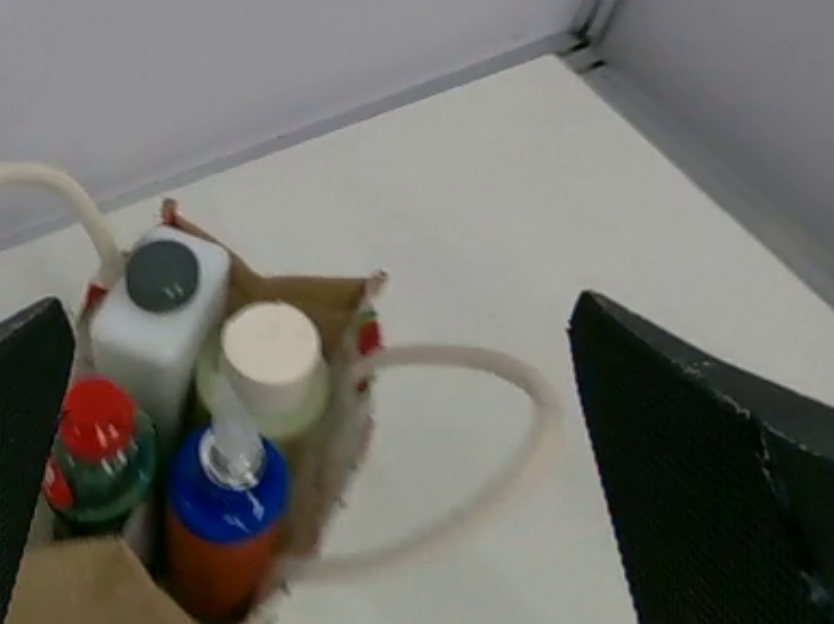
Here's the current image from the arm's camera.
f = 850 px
- the red cap at (98, 411) from gripper fingertips: 8.2 inches
- the white bottle at (156, 316) side relative to gripper (left/right): left
- the white bottle at (156, 316) forward separation from the gripper tips along the gripper's axis: 5.3 inches
- the black cap at (160, 270) depth along approach from fingertips: 5.9 inches
